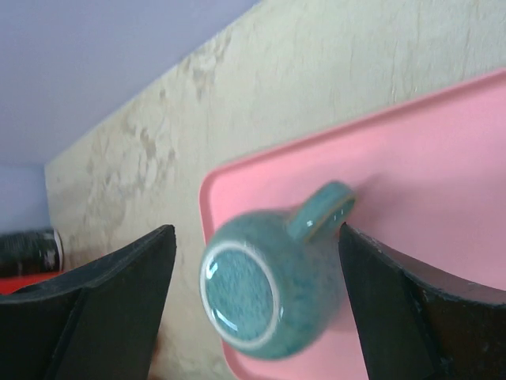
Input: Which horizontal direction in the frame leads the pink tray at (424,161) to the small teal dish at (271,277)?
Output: left
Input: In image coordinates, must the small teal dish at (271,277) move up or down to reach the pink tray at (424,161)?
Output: up
